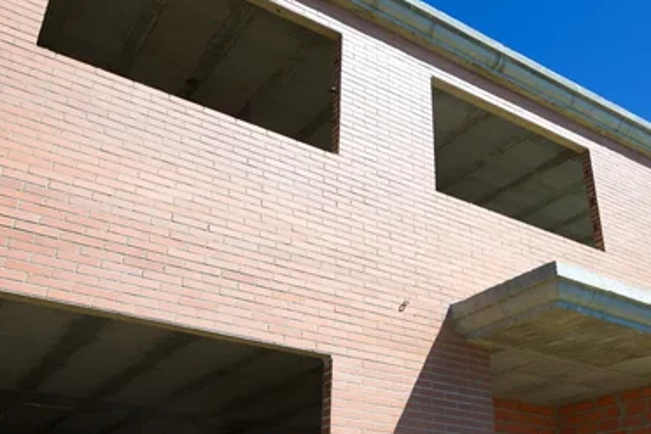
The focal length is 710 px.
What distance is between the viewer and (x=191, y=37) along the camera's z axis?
8017 millimetres

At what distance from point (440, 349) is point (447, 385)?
1.10 feet

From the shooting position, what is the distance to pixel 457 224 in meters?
7.20

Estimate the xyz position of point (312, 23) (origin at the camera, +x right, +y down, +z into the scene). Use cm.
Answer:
(-13, -196, 724)

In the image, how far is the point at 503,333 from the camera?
6.20 meters

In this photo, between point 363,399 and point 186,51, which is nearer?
point 363,399

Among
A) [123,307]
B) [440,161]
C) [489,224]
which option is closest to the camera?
[123,307]

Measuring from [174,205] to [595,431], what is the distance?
554cm

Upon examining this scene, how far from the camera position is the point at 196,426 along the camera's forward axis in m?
12.2

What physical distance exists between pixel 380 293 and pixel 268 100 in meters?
3.72

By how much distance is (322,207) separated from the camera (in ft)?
20.7

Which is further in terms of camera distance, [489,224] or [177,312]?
[489,224]

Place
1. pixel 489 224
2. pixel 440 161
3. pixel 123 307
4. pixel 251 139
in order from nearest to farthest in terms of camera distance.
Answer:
pixel 123 307, pixel 251 139, pixel 489 224, pixel 440 161

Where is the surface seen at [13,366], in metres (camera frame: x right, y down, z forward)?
(-3.90, 1.88, 9.05)

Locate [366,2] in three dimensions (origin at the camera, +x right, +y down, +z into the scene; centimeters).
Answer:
(44, -226, 751)

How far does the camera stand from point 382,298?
246 inches

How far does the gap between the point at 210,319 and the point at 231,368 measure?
12.6ft

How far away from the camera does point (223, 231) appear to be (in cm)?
567

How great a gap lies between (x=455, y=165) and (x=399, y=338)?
14.7ft

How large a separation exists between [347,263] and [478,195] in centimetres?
527

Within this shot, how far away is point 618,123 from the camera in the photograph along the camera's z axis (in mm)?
9216

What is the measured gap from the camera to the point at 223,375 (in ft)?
30.6

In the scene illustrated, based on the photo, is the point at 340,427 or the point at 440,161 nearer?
the point at 340,427
